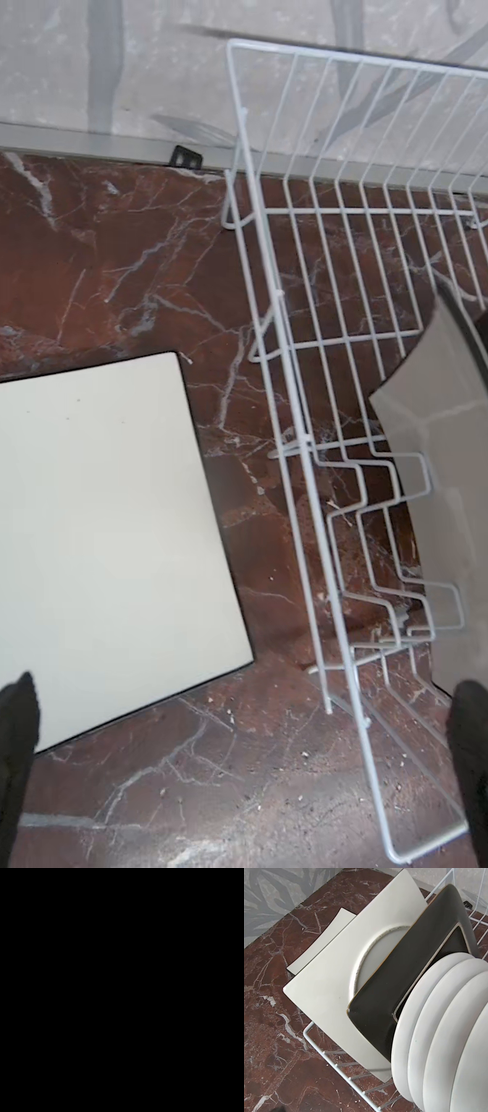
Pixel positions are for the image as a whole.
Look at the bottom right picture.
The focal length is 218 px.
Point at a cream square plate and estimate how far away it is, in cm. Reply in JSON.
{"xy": [324, 986], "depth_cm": 24.1}
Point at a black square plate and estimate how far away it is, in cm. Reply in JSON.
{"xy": [411, 973], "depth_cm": 23.6}
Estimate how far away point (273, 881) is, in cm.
64.9
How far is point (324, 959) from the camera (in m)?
0.24
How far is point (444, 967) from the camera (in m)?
0.24
